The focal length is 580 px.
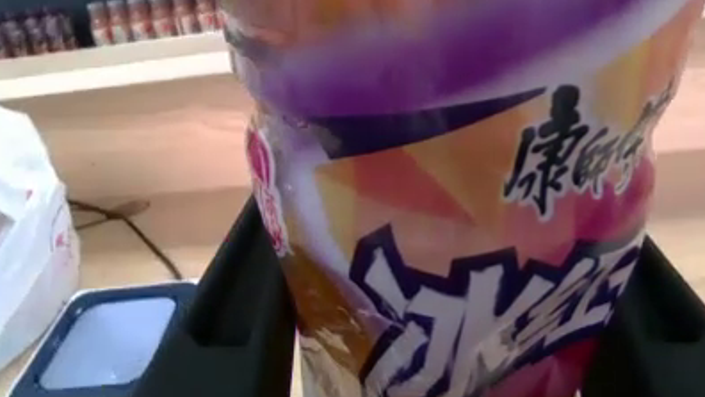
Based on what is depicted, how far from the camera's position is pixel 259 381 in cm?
7.6

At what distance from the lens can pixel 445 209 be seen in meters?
0.067

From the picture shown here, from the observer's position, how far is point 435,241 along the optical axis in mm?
69

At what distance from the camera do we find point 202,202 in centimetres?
66.7

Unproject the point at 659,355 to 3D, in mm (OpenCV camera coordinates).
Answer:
(42, 21, 77)

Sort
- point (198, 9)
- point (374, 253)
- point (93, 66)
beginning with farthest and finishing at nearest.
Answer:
1. point (198, 9)
2. point (93, 66)
3. point (374, 253)

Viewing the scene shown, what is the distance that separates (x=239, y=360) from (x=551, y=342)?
4.3 cm

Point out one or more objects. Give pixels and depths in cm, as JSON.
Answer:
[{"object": "bottle", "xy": [476, 155], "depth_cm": 6.3}]

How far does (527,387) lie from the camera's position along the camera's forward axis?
8.3 centimetres

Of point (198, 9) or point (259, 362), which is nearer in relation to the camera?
point (259, 362)

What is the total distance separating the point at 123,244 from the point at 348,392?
1.826 feet

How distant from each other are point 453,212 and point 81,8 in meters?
2.283

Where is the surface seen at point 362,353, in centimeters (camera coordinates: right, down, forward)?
(0.1, 2.2, 8.3)

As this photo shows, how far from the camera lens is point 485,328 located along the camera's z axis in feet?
0.248

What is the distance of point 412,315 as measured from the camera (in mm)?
76

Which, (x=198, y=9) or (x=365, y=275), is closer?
(x=365, y=275)

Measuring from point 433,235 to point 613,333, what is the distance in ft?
0.121

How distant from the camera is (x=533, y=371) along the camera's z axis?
8.2cm
